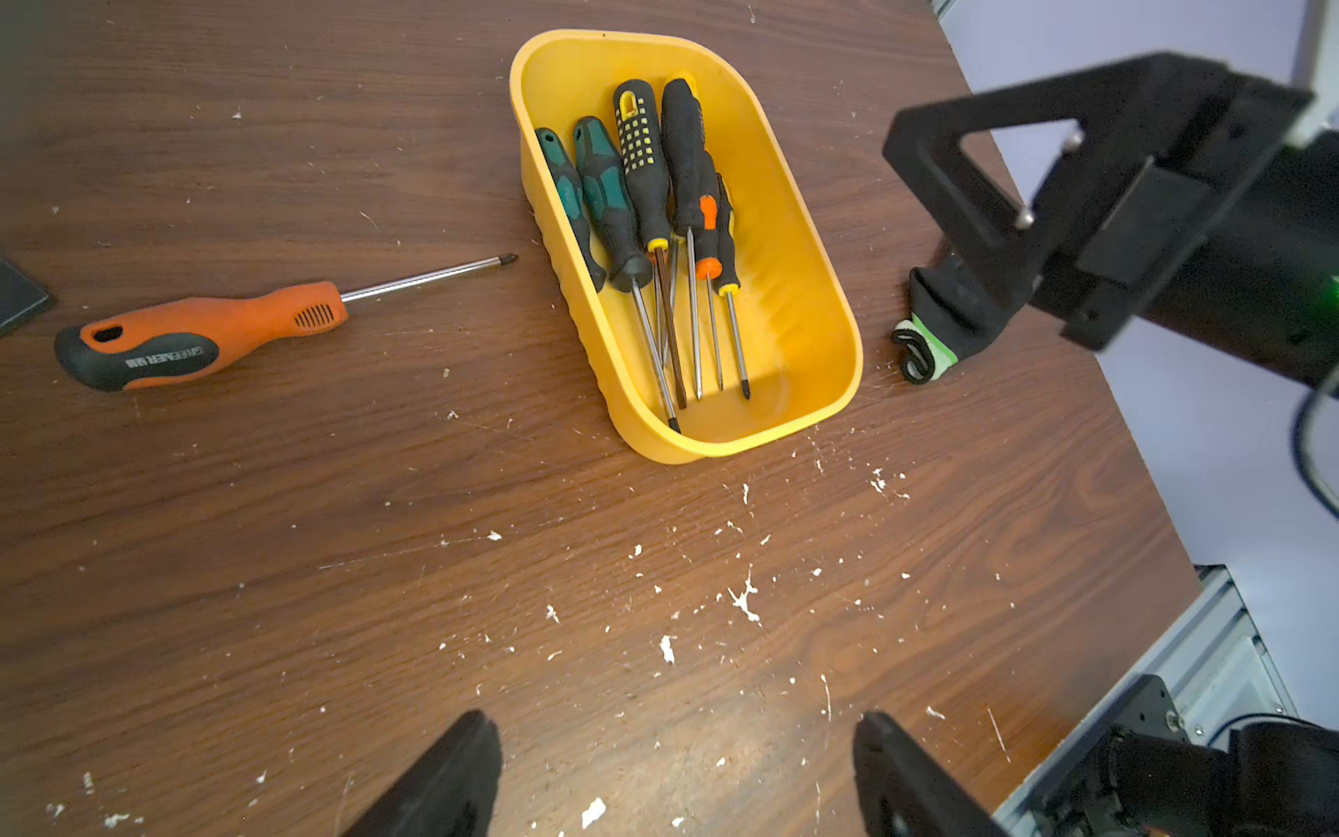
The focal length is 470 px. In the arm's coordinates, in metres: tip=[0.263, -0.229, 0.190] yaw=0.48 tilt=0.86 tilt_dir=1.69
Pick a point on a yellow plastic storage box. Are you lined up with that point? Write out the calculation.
Yellow plastic storage box: pixel (812, 304)
Where the gripper would land if it went straight down: (547, 657)
Gap right in the picture ≈ 0.153 m
Gap up in the picture ≈ 0.205 m
Picture right, in the arm's axes = (cos(yaw), sin(yaw)) = (cos(0.48), sin(0.48)) = (0.887, 0.462)
Picture up, in the arm's axes = (-sin(yaw), cos(yaw)) = (-0.462, 0.887)
Move = gap right · picture right + gap up · picture up = 0.153 · (0.887, 0.462) + 0.205 · (-0.462, 0.887) = (0.041, 0.253) m
Target = tip + move = (0.263, -0.229) + (0.041, 0.253) = (0.304, 0.024) m
Length of the move = √(0.041² + 0.253²) = 0.256 m
Lined up (within 0.02 m)? 0.256 ≥ 0.02, so no
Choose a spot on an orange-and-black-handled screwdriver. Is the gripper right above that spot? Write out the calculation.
Orange-and-black-handled screwdriver: pixel (210, 337)
Where the gripper would land if it went straight down: (547, 657)
Gap right in the picture ≈ -0.158 m
Gap up in the picture ≈ 0.129 m
Picture right, in the arm's axes = (cos(yaw), sin(yaw)) = (cos(0.48), sin(0.48)) = (0.887, 0.462)
Picture up, in the arm's axes = (-sin(yaw), cos(yaw)) = (-0.462, 0.887)
Move = gap right · picture right + gap up · picture up = -0.158 · (0.887, 0.462) + 0.129 · (-0.462, 0.887) = (-0.200, 0.041) m
Target = tip + move = (0.263, -0.229) + (-0.200, 0.041) = (0.063, -0.188) m
Length of the move = √((-0.200)² + 0.041²) = 0.204 m
Lined up (within 0.02 m)? 0.204 ≥ 0.02, so no
